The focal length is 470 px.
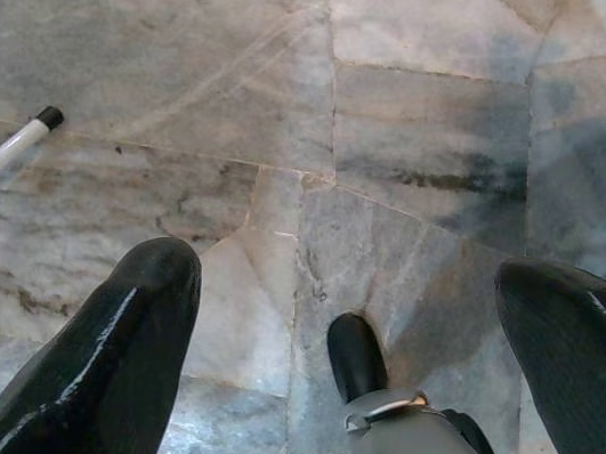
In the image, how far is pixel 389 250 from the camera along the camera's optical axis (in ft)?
2.049

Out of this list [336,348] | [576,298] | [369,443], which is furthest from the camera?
[336,348]

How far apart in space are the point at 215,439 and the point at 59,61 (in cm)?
59.3

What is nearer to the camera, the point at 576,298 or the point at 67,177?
the point at 576,298

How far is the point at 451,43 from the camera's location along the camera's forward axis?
64.3cm

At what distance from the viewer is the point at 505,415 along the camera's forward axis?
0.593 metres

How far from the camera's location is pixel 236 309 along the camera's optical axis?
63.6cm

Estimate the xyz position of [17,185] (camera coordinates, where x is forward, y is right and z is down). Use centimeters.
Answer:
(68.1, -41.7, -6.1)

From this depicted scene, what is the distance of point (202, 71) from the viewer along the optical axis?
0.669 metres

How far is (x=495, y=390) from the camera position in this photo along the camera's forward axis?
0.596 m

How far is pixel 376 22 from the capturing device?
65.3 cm

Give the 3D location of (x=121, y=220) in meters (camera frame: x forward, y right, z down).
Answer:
(0.661, -0.259, -0.009)

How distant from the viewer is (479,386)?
59.9cm

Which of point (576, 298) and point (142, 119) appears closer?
point (576, 298)

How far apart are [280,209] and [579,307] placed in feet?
1.888

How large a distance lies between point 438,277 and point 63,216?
0.540 m

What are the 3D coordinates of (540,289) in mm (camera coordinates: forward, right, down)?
(83, 45, 12)

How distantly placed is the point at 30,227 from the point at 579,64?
81.9 centimetres

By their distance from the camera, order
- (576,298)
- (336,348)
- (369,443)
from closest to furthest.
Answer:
(576,298) < (369,443) < (336,348)

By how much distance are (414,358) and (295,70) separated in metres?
0.437

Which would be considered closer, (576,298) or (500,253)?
(576,298)

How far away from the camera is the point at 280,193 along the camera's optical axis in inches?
25.31

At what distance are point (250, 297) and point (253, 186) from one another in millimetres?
155
